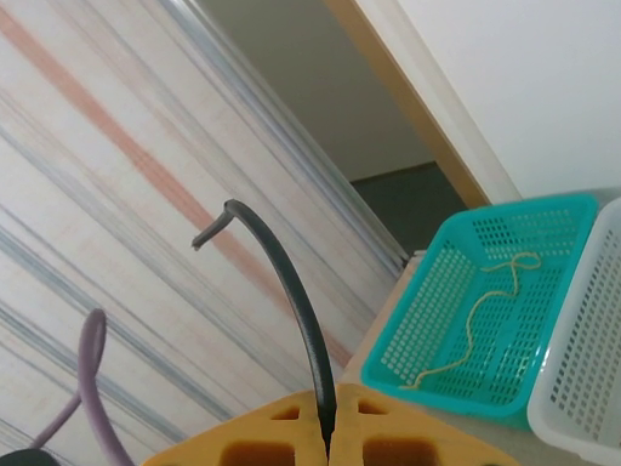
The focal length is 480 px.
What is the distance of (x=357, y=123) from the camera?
3.159 meters

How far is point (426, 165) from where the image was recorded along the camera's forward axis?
10.291 ft

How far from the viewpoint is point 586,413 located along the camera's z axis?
49.8 cm

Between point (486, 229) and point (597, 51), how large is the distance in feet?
1.045

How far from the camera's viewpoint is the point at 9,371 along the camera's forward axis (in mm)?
665

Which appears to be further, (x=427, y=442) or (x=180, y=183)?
(x=180, y=183)

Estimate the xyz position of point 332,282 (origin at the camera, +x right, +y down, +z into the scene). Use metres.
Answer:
(0.047, 0.101, 0.983)

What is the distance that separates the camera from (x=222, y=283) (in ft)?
2.789

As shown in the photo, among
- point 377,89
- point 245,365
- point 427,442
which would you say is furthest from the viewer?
point 377,89

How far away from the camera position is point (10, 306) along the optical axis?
26.45 inches

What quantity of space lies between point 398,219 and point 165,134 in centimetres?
222.9

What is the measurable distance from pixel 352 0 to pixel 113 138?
0.430 meters

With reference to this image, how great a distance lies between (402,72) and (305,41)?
88.28 inches

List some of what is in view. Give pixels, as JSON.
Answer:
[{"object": "tan cable", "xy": [472, 314]}]

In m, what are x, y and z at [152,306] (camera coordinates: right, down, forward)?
(-0.256, 0.119, 0.780)

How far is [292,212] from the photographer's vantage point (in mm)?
940

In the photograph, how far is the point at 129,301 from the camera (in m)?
0.760

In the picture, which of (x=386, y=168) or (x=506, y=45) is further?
(x=386, y=168)
